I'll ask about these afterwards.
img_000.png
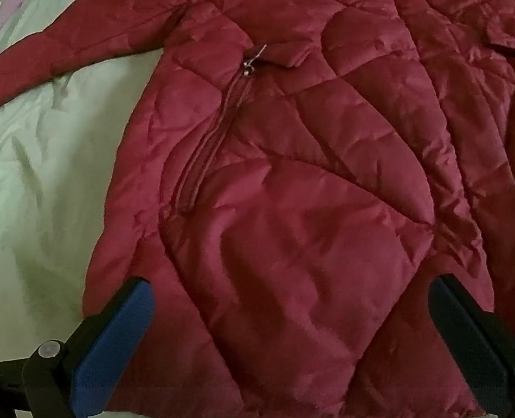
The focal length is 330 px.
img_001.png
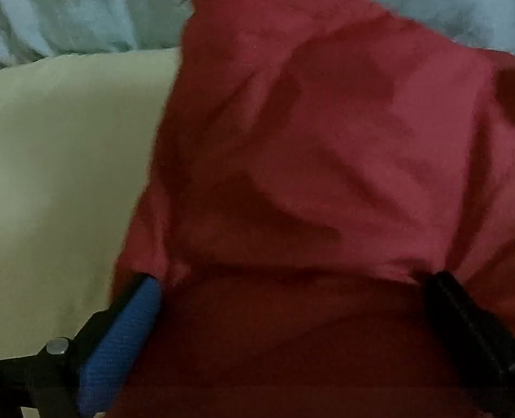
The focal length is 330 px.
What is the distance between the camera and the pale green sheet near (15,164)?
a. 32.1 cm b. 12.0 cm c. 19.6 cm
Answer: a
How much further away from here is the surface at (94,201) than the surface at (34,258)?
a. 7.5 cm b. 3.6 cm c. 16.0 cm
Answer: b
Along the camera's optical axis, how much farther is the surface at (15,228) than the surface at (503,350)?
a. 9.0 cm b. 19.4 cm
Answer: b
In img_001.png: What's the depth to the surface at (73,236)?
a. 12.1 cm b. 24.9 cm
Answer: b
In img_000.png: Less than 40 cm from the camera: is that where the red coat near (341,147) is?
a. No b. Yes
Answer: b
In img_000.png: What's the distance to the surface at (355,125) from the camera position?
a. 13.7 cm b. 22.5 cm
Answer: b
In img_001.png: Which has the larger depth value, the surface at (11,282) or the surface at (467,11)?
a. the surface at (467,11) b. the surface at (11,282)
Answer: b
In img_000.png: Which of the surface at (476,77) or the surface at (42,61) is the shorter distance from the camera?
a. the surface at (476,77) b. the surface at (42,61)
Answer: a
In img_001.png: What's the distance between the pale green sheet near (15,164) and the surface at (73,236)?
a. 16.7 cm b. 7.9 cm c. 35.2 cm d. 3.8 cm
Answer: a
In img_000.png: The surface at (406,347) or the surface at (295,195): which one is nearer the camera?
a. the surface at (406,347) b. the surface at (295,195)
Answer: a
